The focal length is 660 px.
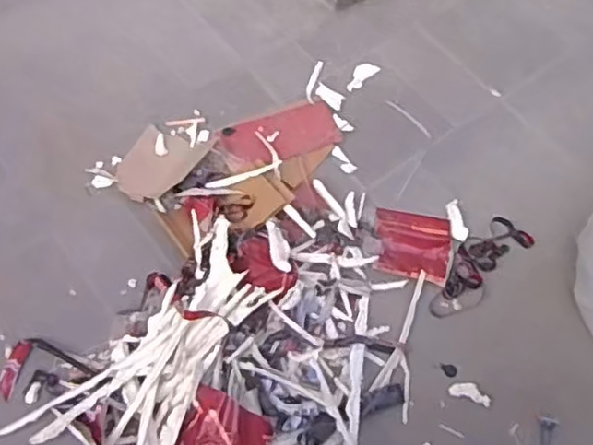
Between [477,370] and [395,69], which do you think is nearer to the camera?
[477,370]

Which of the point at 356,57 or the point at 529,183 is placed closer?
the point at 529,183

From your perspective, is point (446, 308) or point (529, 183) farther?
point (529, 183)

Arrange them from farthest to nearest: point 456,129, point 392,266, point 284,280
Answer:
point 456,129 > point 392,266 > point 284,280

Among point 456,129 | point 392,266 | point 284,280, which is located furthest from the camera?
point 456,129

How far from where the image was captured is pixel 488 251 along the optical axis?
181.8 cm

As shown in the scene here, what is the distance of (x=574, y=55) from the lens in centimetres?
218.9

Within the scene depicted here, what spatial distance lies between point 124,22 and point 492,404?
1610 mm

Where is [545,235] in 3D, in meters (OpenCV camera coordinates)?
(0.698, 0.038, 1.866)

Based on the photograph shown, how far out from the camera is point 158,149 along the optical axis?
186.8cm

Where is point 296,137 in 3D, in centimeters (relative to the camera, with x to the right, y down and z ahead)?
(-0.1, -24.5, 192.0)

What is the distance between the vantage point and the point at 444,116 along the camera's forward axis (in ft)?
6.741

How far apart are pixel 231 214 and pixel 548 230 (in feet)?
2.929

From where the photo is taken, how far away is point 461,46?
2207mm

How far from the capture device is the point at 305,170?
186.3 cm

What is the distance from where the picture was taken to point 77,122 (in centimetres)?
192.9

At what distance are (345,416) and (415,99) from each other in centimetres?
103.0

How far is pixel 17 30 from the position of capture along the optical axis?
2027 mm

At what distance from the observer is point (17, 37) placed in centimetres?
201.5

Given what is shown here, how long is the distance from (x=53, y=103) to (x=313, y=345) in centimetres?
106.4

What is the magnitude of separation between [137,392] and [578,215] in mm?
1262

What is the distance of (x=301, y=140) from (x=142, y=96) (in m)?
0.510

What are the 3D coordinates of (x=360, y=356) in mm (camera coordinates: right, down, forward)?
(158, 335, 1634)
